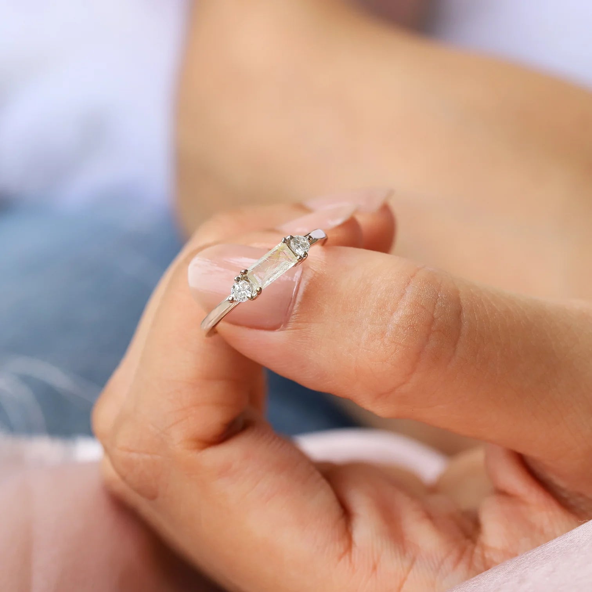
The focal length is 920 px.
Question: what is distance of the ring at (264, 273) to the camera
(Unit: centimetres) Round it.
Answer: 12 cm

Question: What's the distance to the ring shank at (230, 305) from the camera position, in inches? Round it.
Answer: 5 in

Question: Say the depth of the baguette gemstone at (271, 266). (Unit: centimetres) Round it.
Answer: 12 cm

